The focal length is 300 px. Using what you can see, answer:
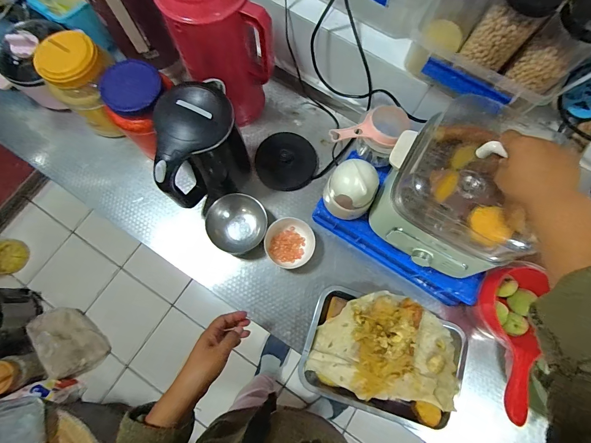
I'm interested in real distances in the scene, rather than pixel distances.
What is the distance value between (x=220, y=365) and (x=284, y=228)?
0.323 meters

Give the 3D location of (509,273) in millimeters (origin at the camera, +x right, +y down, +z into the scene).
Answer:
(404, 98, 576)

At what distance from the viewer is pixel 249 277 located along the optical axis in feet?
2.248

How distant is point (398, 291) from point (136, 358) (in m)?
1.293

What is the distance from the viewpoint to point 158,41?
0.700 metres

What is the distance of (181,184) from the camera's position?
2.352 ft

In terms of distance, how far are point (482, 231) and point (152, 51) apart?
2.612ft

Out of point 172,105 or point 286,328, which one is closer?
point 172,105

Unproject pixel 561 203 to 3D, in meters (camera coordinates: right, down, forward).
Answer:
(0.273, -0.019, 0.312)

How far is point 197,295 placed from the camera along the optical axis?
1.524 metres

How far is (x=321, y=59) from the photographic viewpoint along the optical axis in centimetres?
68.8

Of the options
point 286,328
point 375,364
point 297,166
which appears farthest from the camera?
point 297,166

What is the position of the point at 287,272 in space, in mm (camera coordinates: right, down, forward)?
(-18, 114, 686)

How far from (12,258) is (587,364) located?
2.111m

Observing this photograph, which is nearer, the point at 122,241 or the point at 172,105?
the point at 172,105

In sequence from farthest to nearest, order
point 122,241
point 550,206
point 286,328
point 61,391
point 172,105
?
1. point 122,241
2. point 61,391
3. point 286,328
4. point 172,105
5. point 550,206

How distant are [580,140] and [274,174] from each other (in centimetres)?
58.0

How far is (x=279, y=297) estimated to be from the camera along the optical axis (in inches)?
26.57

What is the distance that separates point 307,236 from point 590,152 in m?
0.580

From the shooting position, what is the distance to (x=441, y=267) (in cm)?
54.2

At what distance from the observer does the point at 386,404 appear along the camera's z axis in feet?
1.933

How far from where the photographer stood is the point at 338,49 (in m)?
0.640

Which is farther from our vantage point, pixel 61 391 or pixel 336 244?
pixel 61 391
